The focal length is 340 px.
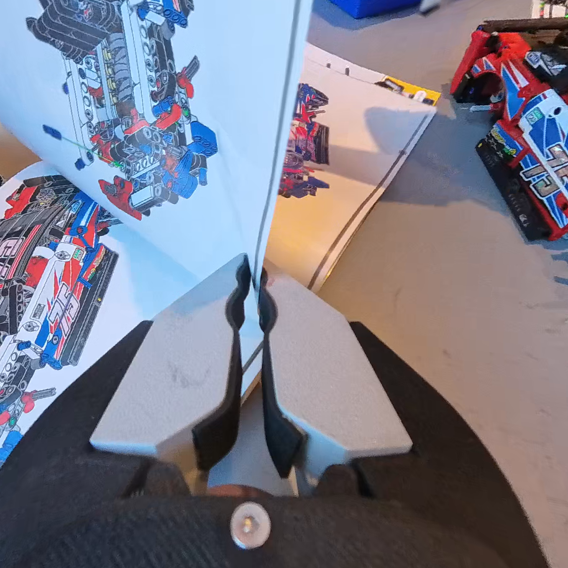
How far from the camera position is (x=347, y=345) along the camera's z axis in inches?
3.51

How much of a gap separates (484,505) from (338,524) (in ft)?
0.086

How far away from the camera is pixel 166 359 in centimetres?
8.0

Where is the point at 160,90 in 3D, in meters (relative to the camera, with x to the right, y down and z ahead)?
(-0.046, -0.071, 0.121)

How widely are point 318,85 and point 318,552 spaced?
0.351 meters

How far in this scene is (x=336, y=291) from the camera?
0.212 m

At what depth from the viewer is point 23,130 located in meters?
0.168

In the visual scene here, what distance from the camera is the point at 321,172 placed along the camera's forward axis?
9.06 inches

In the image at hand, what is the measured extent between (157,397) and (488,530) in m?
0.063

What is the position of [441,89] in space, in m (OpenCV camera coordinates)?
(0.143, -0.182, 0.335)

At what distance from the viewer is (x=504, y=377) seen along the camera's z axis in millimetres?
196

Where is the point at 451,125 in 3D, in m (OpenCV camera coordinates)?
(0.140, -0.136, 0.307)

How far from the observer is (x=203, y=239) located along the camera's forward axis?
0.145m

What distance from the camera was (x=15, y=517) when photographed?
49mm

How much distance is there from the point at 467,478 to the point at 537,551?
0.012 meters

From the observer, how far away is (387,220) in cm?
24.6
